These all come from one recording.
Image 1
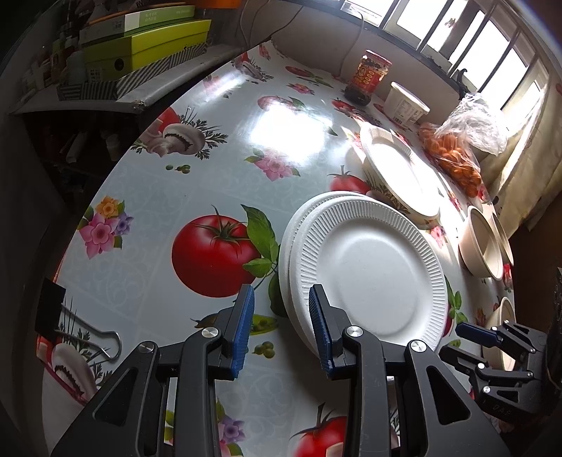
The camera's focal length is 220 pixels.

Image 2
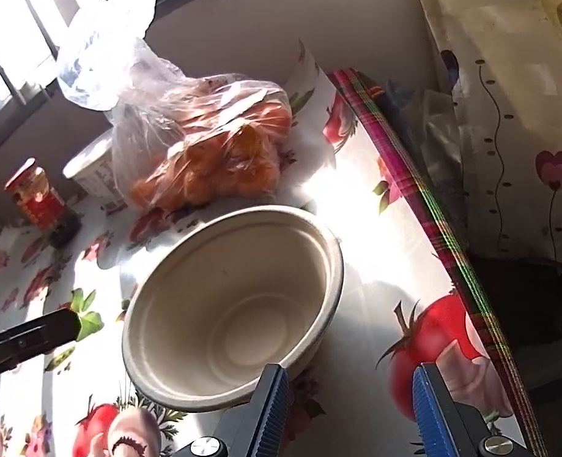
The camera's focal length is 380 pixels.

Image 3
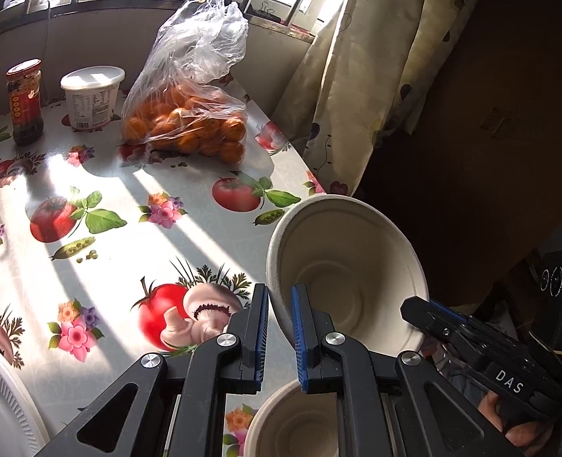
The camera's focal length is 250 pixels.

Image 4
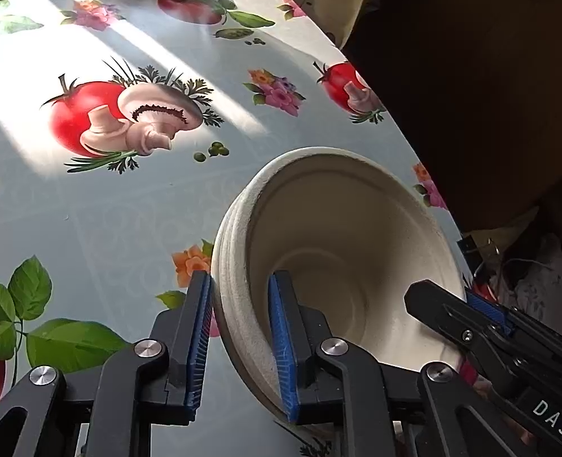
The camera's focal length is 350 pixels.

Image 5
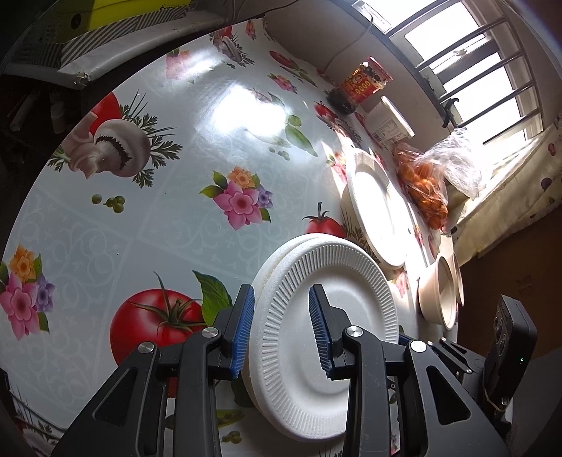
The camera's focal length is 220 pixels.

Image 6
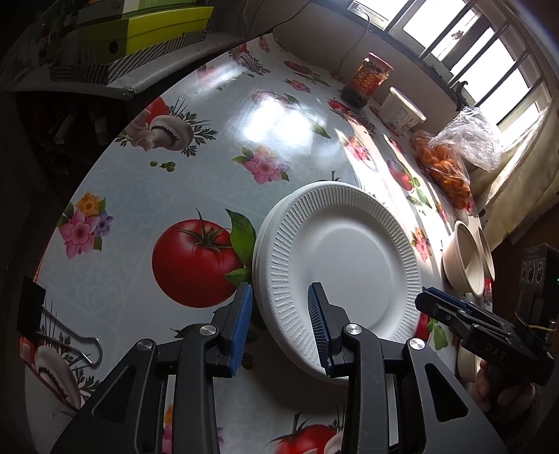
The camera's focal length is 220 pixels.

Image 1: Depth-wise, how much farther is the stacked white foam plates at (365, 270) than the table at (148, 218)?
~1.0 inches
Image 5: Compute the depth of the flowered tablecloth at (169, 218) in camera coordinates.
~5.1 inches
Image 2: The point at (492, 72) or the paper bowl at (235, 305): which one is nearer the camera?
the paper bowl at (235, 305)
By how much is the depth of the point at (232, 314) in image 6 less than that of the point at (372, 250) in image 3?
4.2 inches
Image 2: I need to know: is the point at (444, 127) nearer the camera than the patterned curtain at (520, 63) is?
no
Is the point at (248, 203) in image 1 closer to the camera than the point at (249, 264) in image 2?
yes
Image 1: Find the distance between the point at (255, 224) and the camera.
~7.1 inches
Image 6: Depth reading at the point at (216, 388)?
~4.5 inches
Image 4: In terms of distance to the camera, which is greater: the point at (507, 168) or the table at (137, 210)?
the point at (507, 168)
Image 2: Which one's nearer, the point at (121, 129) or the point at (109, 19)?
the point at (109, 19)
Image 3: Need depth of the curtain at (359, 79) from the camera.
~16.9 inches
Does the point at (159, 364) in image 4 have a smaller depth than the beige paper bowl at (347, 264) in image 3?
yes
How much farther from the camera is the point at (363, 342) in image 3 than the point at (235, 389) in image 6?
2.0 inches
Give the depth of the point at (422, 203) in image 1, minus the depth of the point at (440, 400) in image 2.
7.4 inches
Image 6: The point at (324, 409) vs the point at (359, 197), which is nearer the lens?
the point at (324, 409)
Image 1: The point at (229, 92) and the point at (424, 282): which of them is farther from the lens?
the point at (229, 92)
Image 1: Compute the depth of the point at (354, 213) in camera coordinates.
~7.7 inches
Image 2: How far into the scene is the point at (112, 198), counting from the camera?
~19.3 inches
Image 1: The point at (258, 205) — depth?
~7.5 inches
